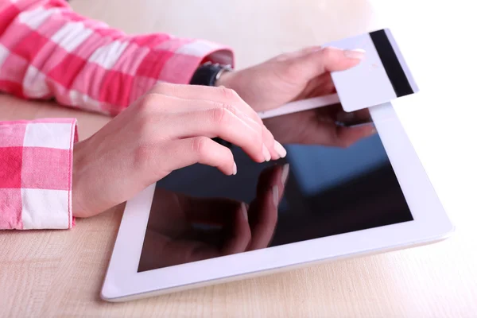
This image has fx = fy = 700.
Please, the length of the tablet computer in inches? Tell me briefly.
Approximately 8.7 in.
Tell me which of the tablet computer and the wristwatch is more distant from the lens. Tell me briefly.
The wristwatch is more distant.
